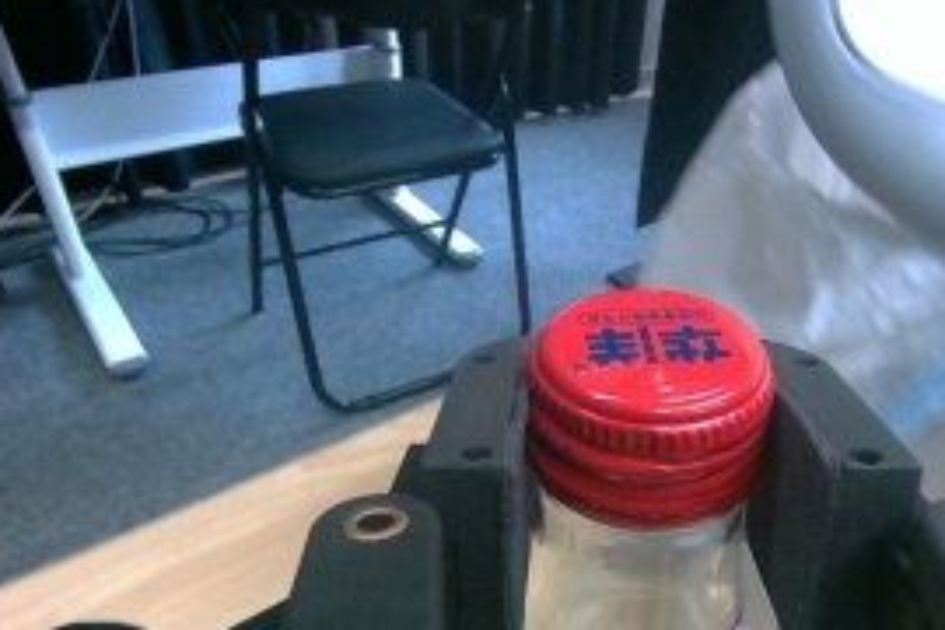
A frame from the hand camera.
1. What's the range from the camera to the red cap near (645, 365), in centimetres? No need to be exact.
9 centimetres
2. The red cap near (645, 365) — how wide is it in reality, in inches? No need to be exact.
1 inch
